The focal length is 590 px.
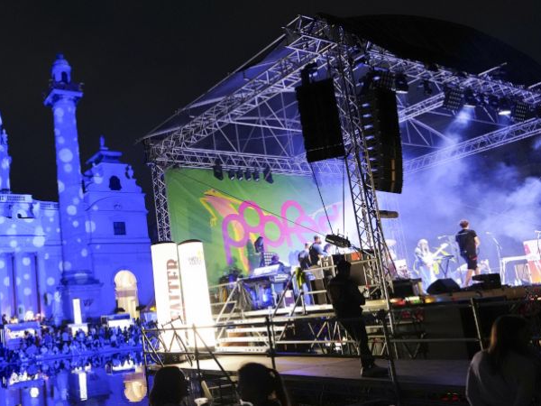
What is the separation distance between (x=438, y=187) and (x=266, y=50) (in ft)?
55.0

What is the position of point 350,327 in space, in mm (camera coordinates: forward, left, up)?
(7816, -968, -1562)

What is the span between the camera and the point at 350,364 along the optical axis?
28.2ft

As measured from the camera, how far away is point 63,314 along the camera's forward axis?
31.3 m

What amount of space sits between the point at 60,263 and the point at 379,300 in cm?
2536

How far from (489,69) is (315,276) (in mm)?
8677

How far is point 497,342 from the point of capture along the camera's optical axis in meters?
3.71

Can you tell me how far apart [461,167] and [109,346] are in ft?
60.0

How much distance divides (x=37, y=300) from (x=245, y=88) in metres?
20.2

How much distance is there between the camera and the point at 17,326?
25.9 meters

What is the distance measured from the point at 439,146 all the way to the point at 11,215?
75.5 feet

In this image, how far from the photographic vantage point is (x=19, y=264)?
31.9 meters

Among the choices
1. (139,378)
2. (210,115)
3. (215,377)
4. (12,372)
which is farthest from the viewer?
(210,115)

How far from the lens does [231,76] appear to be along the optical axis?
61.0ft

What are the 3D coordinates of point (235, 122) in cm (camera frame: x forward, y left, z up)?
(2250, 134, 304)

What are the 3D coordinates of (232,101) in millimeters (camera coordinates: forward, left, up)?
(20808, 1364, 3535)

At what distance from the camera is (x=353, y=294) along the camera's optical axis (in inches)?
306

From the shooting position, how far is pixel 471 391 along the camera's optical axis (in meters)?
3.87

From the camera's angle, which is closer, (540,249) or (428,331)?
(428,331)

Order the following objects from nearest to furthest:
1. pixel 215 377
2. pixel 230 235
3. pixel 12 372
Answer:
pixel 215 377 < pixel 12 372 < pixel 230 235

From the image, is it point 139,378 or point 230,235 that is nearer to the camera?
point 139,378

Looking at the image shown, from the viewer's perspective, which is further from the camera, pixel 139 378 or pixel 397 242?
pixel 397 242

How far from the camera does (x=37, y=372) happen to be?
16.9m
